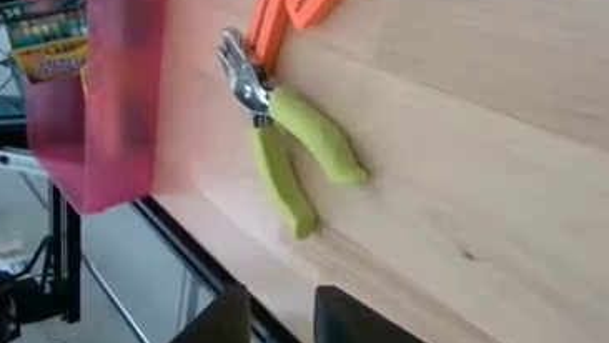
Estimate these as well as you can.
Point (521, 235) appears at a camera distance of 24 centimetres.
Of point (220, 79) and point (536, 330), the lower depth value goes to point (536, 330).
In camera coordinates, point (333, 82) has a depth of 31 centimetres.
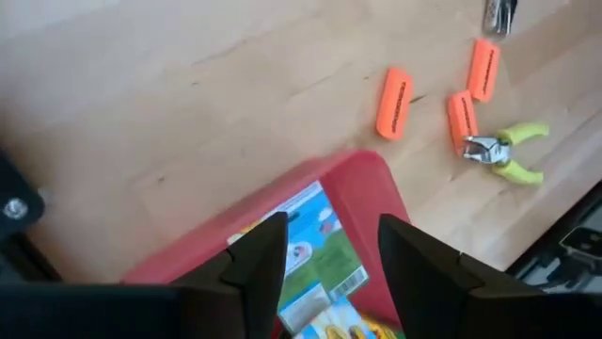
Point (454, 202) appears at a camera distance of 31 centimetres.
Of point (276, 101) and point (102, 175), the lower depth value goes to point (102, 175).
In camera coordinates, point (117, 233) has a depth of 19 centimetres.
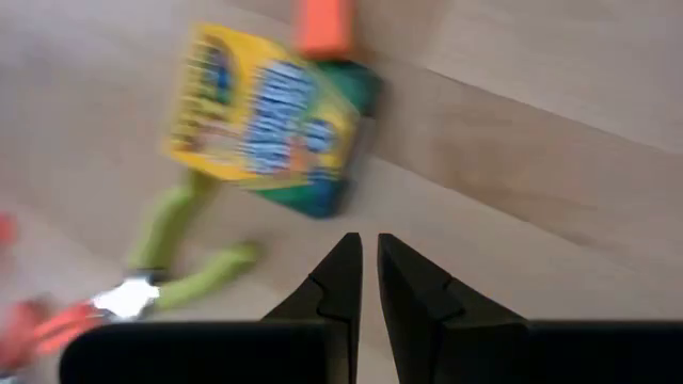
Point (631, 80) appears at a camera distance of 14 centimetres.
Of point (258, 116) and point (22, 362), the lower depth value goes to point (258, 116).
In camera coordinates, point (437, 191) has a depth of 17 centimetres.
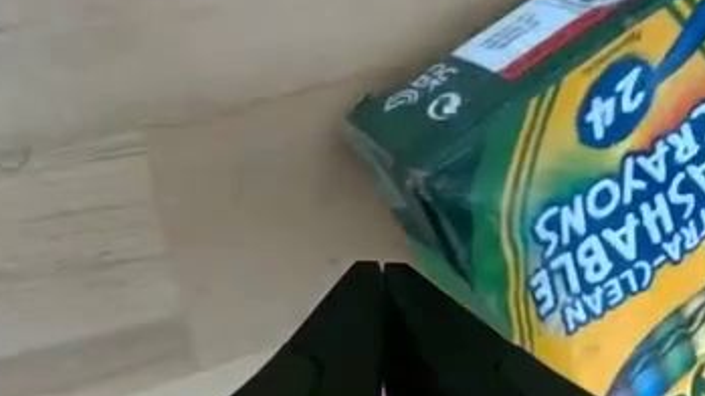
Point (657, 265) appears at a camera distance of 12 centimetres.
In camera coordinates, point (168, 366) has a depth of 12 centimetres.
